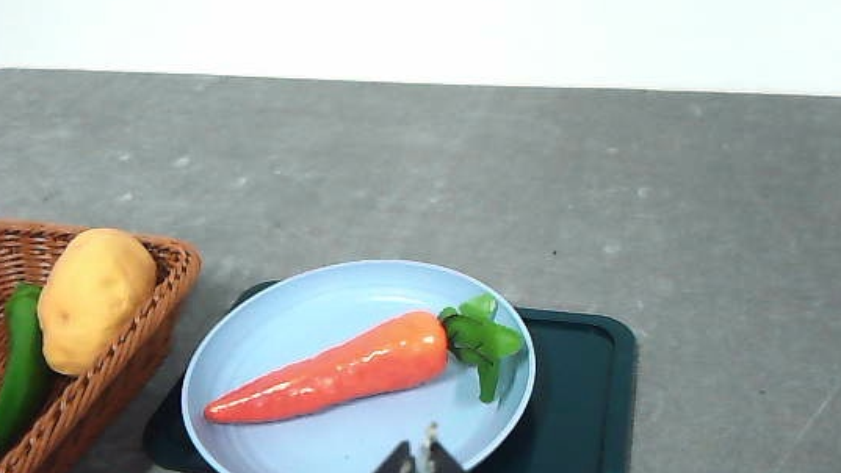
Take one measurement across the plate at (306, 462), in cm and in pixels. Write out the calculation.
Actual span: about 19.6 cm
Edges: (188, 431), (525, 327)
Span in pixels = sqrt((525 - 188)^2 + (431 - 327)^2) = 353 px
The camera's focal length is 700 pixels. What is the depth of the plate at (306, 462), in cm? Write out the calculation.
Distance from the camera = focal length * actual span / span in pixels = 700 * 19.6 / 353 = 38.9 cm
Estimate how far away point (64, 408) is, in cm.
34.9
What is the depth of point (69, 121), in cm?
78.3
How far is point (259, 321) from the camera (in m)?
0.450
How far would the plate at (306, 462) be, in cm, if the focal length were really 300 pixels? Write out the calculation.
Distance from the camera = focal length * actual span / span in pixels = 300 * 19.6 / 353 = 16.7 cm
